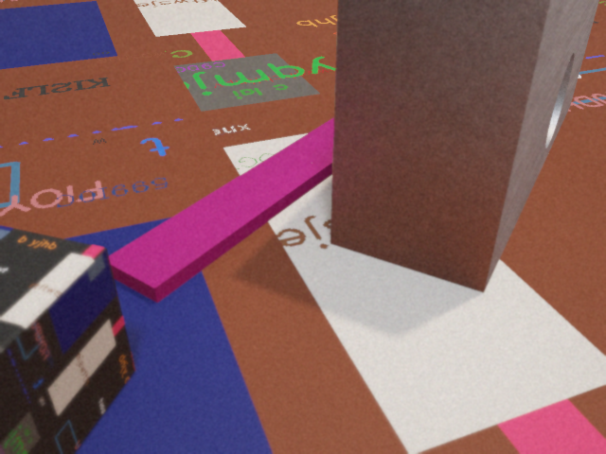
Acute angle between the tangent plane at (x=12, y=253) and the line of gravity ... 90°
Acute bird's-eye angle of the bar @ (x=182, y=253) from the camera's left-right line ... 55°
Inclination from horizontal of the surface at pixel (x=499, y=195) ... 90°
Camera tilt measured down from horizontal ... 34°
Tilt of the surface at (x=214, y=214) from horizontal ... 0°
